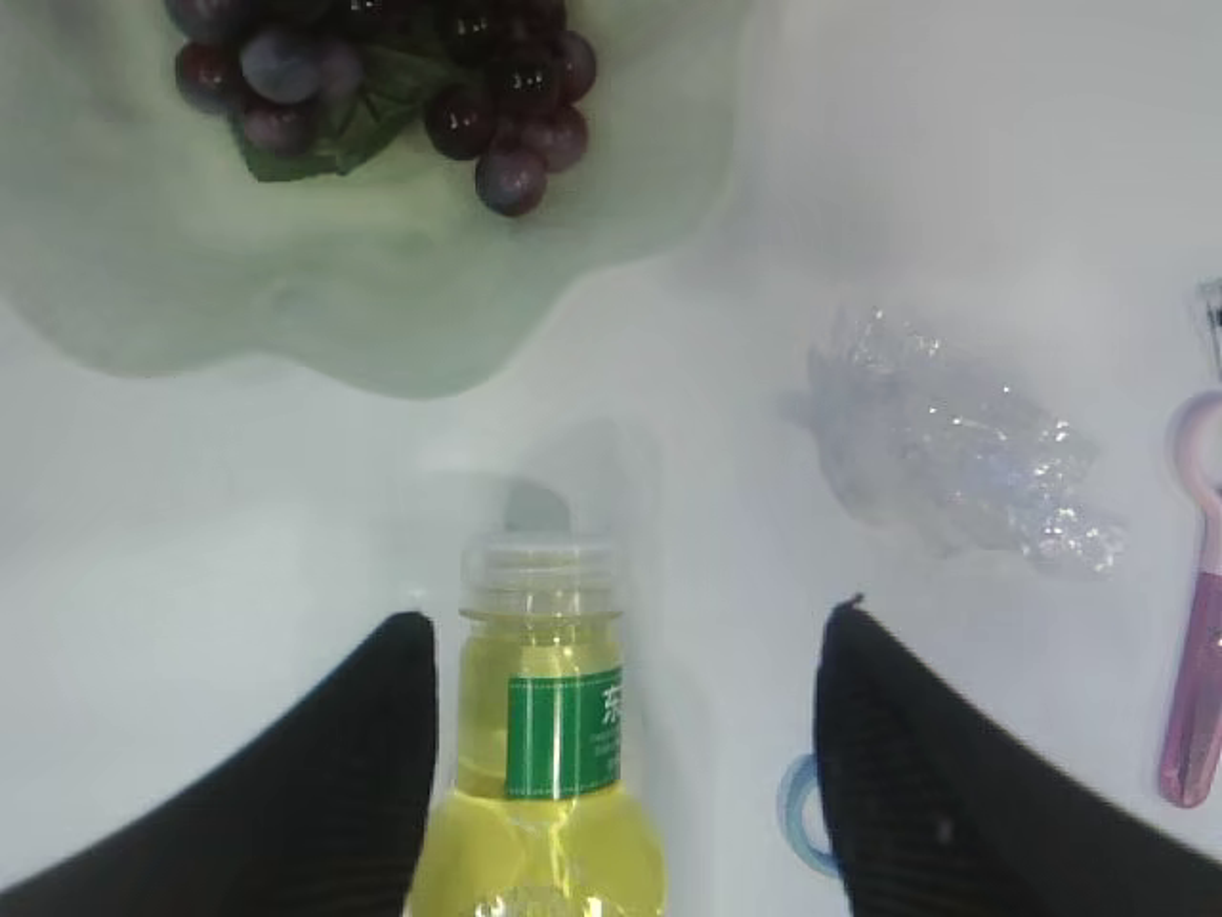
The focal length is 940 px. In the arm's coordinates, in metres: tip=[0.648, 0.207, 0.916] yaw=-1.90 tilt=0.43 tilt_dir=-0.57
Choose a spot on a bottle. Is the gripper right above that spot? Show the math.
Bottle: at (541, 831)
Going straight down, the gripper lands at: (578, 585)
Error right in the picture ≈ -0.009 m
Error up in the picture ≈ -0.052 m
Picture right, in the arm's axes = (cos(yaw), sin(yaw)) = (cos(-1.90), sin(-1.90)) = (-0.323, -0.946)
Picture up, in the arm's axes = (-sin(yaw), cos(yaw)) = (0.946, -0.323)
Move = error right × picture right + error up × picture up = -0.009 × (-0.323, -0.946) + (-0.052) × (0.946, -0.323) = (-0.046, 0.025) m
Target = tip + move = (0.648, 0.207) + (-0.046, 0.025) = (0.602, 0.232) m
Length of the move = √((-0.046)² + 0.025²) = 0.052 m
Lined up (within 0.02 m)? 0.052 ≥ 0.02, so no
